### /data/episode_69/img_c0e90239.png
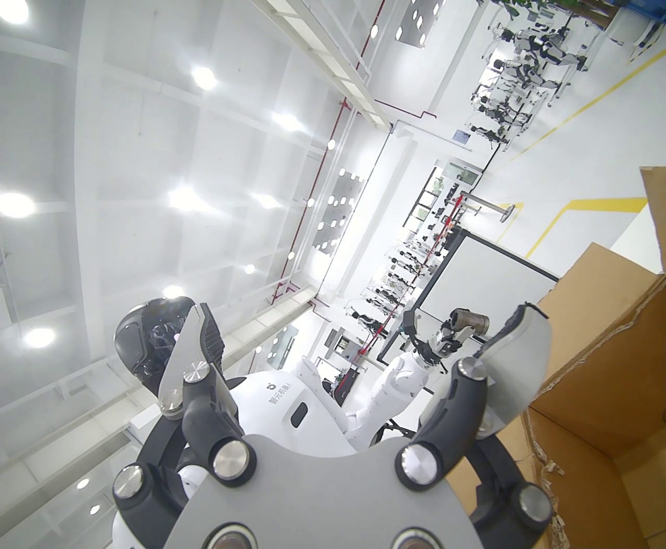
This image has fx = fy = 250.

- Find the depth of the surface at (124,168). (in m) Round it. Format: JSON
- {"answer_m": 2.4}
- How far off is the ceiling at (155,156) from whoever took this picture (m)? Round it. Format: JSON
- {"answer_m": 2.6}
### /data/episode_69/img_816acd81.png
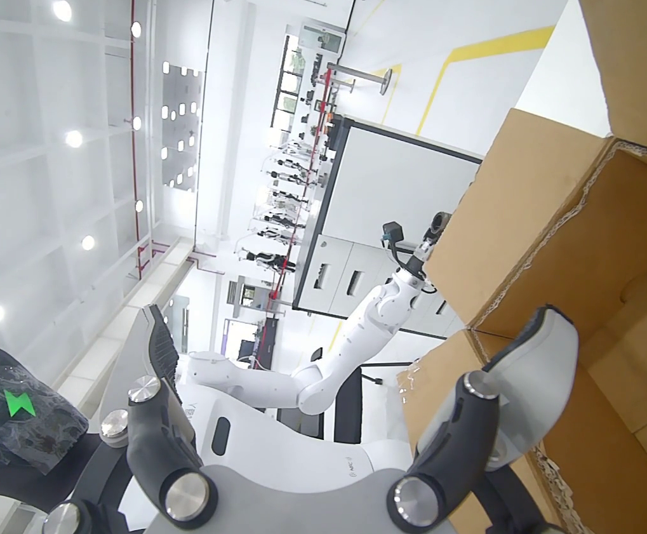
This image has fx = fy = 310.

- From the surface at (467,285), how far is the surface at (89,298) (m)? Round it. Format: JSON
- {"answer_m": 5.1}
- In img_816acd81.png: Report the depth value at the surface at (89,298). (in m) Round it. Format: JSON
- {"answer_m": 4.2}
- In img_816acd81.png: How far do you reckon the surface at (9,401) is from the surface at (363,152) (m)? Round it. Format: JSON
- {"answer_m": 0.9}
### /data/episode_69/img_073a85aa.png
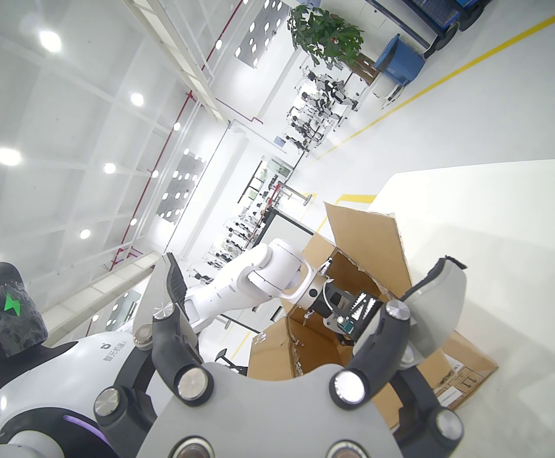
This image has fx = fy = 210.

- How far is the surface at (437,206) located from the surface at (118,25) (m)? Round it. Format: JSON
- {"answer_m": 3.8}
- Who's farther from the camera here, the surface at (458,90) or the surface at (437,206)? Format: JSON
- {"answer": "surface at (458,90)"}
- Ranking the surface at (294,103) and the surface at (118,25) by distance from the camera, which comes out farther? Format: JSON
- {"answer": "surface at (294,103)"}
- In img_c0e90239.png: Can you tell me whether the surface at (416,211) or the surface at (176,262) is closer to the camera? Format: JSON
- {"answer": "surface at (176,262)"}
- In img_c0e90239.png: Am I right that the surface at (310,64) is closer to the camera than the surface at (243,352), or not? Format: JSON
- {"answer": true}
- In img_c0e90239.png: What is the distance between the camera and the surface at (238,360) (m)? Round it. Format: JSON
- {"answer_m": 4.5}
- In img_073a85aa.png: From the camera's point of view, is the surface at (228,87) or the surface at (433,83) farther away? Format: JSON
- {"answer": "surface at (228,87)"}
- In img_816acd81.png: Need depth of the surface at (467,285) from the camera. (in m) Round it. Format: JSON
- {"answer_m": 0.4}
